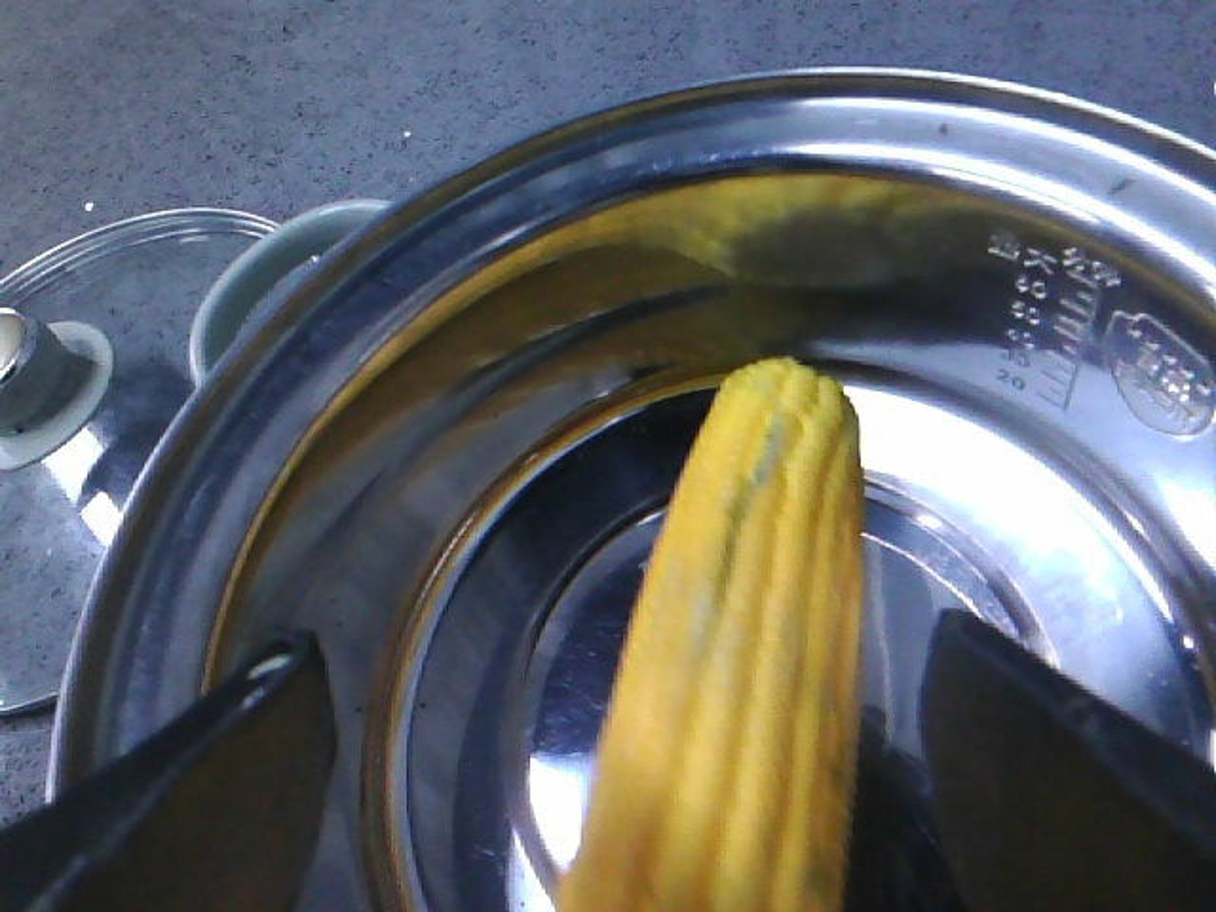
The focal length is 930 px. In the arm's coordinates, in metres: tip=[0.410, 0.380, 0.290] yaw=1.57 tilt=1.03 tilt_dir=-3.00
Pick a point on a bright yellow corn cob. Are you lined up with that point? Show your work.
Bright yellow corn cob: at (728, 741)
Spot straight below the gripper: (653, 741)
Error right in the picture: about 0.011 m
Error up in the picture: about 0.000 m
Picture right, in the arm's axes = (cos(yaw), sin(yaw)) = (cos(1.57), sin(1.57)) = (0.001, 1.000)
Picture up, in the arm's axes = (-sin(yaw), cos(yaw)) = (-1.000, 0.001)
Move = error right * picture right + error up * picture up = 0.011 * (0.001, 1.000) + 0.000 * (-1.000, 0.001) = (0.000, 0.011) m
New position = tip + move = (0.410, 0.380) + (0.000, 0.011) = (0.410, 0.391) m
Length of the move = sqrt(0.000^2 + 0.011^2) = 0.011 m
Lined up (within 0.02 m)? 0.011 < 0.02, so yes
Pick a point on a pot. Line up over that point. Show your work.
Pot: at (424, 470)
Spot straight below the gripper: (653, 741)
Error right in the picture: about -0.059 m
Error up in the picture: about 0.084 m
Picture right, in the arm's axes = (cos(yaw), sin(yaw)) = (cos(1.57), sin(1.57)) = (0.001, 1.000)
Picture up, in the arm's axes = (-sin(yaw), cos(yaw)) = (-1.000, 0.001)
Move = error right * picture right + error up * picture up = -0.059 * (0.001, 1.000) + 0.084 * (-1.000, 0.001) = (-0.084, -0.059) m
New position = tip + move = (0.410, 0.380) + (-0.084, -0.059) = (0.326, 0.321) m
Length of the move = sqrt((-0.084)^2 + (-0.059)^2) = 0.103 m
Lined up before the move (within 0.02 m)? 0.103 >= 0.02, so no
